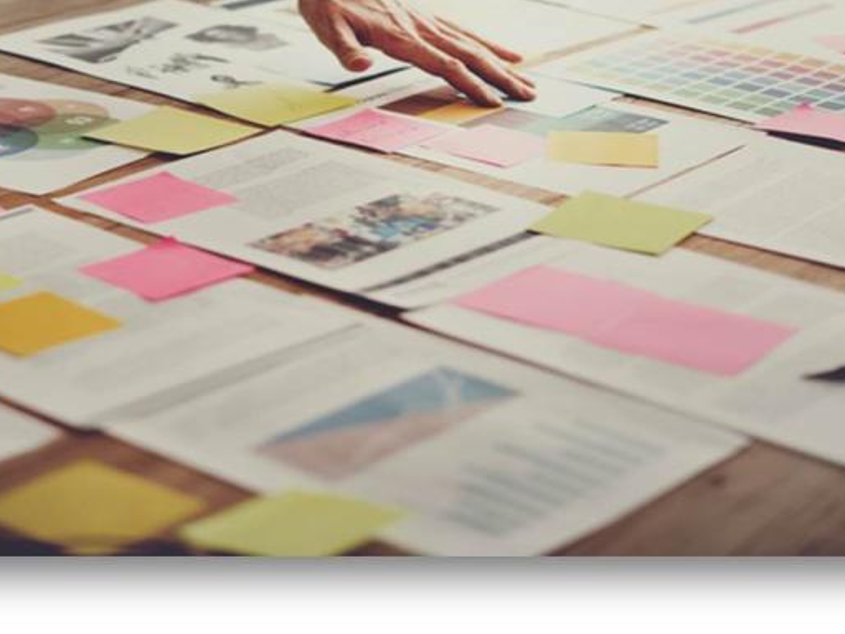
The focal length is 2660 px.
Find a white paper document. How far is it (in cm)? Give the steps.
Location: (436, 441)
Edge pixels: (116, 421), (735, 451)
Span in the image = sqrt((735 - 116)^2 + (451 - 421)^2) = 620 px
True span: about 31.5 cm
Distance from the camera = focal length * true span / span in the image = 2660 * 31.5 / 620 = 135.1 cm
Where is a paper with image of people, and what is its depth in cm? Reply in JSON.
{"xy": [182, 48], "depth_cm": 186.2}
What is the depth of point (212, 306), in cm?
146.3
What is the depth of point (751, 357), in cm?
141.5
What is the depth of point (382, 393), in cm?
138.7
